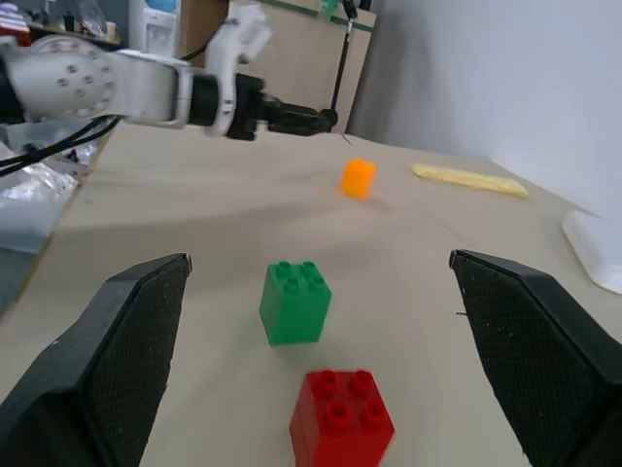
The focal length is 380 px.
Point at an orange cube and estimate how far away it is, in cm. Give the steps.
Location: (360, 174)
Endpoints: (353, 196), (363, 161)
Span in pixels = sqrt((363 - 353)**2 + (196 - 161)**2) = 36 px
Real span ~ 4.7 cm
Distance from the camera = focal length * real span / span in pixels = 380 * 4.7 / 36 = 49.6 cm
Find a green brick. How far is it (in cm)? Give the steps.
Location: (296, 296)
Endpoints: (295, 265), (295, 342)
Span in pixels = 342 - 265 = 77 px
Real span ~ 4.8 cm
Distance from the camera = focal length * real span / span in pixels = 380 * 4.8 / 77 = 23.7 cm
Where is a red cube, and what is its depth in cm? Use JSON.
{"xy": [340, 427], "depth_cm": 14.6}
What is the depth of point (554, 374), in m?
0.064
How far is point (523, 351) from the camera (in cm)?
7.2
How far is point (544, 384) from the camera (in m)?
0.067
